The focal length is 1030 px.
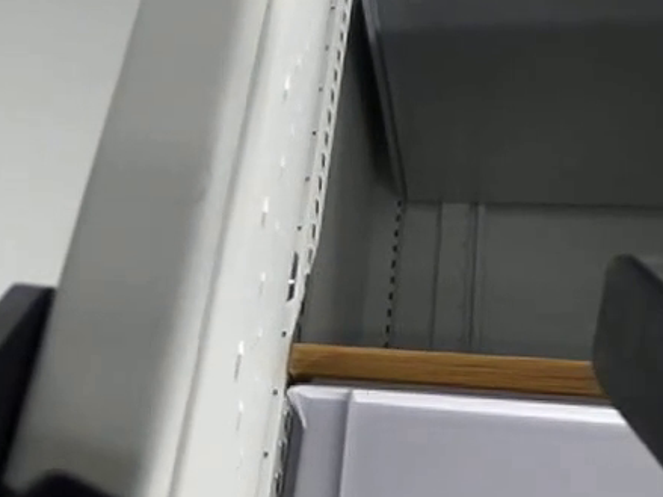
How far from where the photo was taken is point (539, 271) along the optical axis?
151.6 cm

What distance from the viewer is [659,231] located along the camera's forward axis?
59.81 inches

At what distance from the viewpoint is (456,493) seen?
28.62 inches

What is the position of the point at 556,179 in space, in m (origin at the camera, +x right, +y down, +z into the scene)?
(0.295, -0.098, 1.497)

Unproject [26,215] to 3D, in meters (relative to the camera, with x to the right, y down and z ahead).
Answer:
(-0.273, -0.029, 0.902)

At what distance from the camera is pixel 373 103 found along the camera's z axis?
1.41 m

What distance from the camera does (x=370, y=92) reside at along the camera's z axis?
138.5 cm

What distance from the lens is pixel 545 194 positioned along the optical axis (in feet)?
5.01

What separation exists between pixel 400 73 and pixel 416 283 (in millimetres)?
337

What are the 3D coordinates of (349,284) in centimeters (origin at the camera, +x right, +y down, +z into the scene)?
(1.8, 4.5, 135.5)

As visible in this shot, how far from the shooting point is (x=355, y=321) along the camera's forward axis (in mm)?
1404

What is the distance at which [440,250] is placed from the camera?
1.55 meters

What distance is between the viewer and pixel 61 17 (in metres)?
1.02
